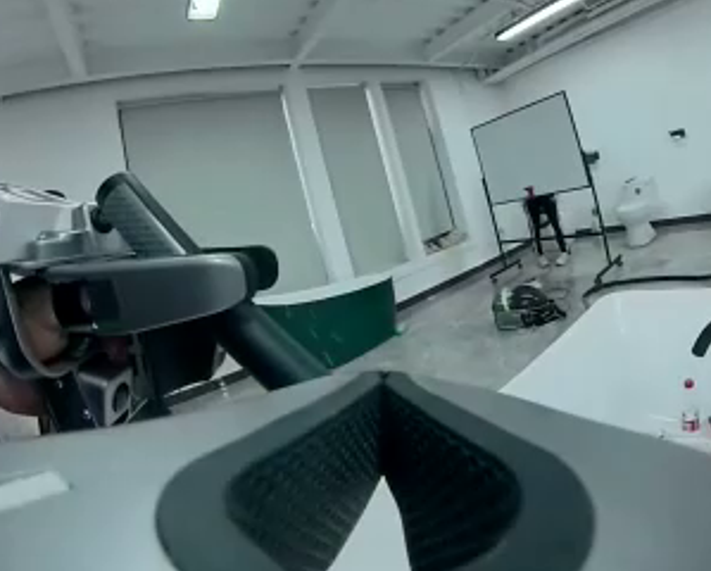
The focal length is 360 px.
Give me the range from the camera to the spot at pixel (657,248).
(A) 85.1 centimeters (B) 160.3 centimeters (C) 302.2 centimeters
(C) 302.2 centimeters
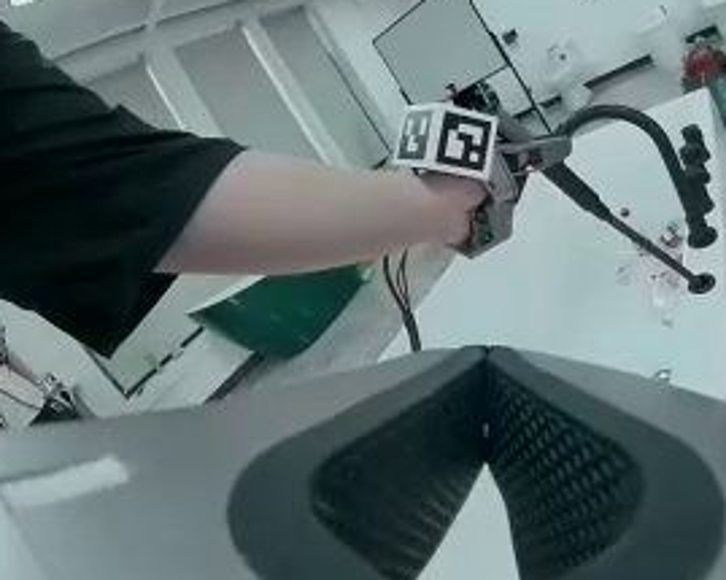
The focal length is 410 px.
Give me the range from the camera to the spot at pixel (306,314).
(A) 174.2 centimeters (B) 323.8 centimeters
(B) 323.8 centimeters
